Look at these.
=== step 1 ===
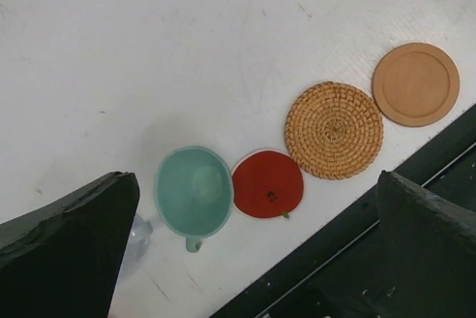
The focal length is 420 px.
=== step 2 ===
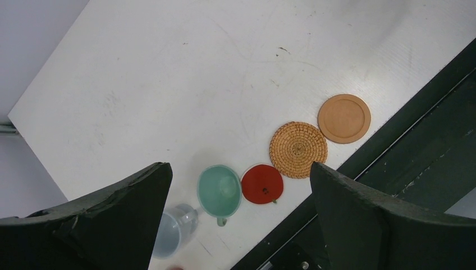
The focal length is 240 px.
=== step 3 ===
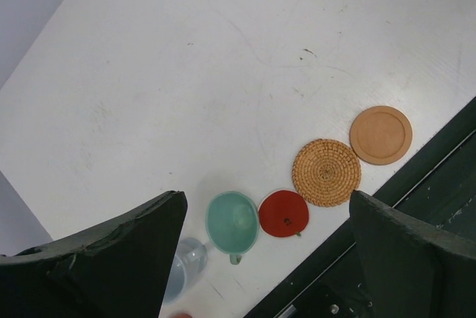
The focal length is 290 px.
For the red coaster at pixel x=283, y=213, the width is 8.4 cm.
